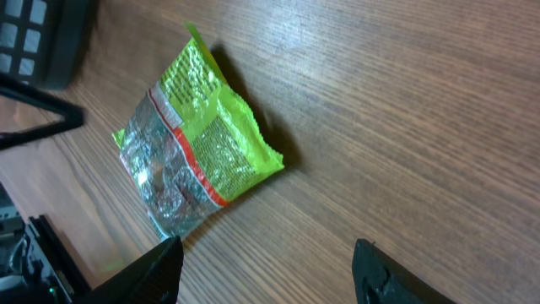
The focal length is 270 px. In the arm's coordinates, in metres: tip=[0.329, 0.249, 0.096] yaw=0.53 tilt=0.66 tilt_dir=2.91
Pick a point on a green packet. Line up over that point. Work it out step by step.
Green packet: at (197, 155)
Spot straight below the gripper: (344, 203)
Gap right in the picture ≈ -0.114 m
Gap up in the picture ≈ 0.032 m
Picture right, in the arm's axes = (cos(yaw), sin(yaw)) = (cos(0.53), sin(0.53)) = (0.863, 0.506)
Picture up, in the arm's axes = (-sin(yaw), cos(yaw)) = (-0.506, 0.863)
Move = gap right × picture right + gap up × picture up = -0.114 × (0.863, 0.506) + 0.032 × (-0.506, 0.863) = (-0.115, -0.030) m
New position = tip + move = (0.329, 0.249) + (-0.115, -0.030) = (0.214, 0.219) m
Distance to move = √((-0.115)² + (-0.030)²) = 0.119 m
Lined up before moving (within 0.02 m)? 0.119 ≥ 0.02, so no
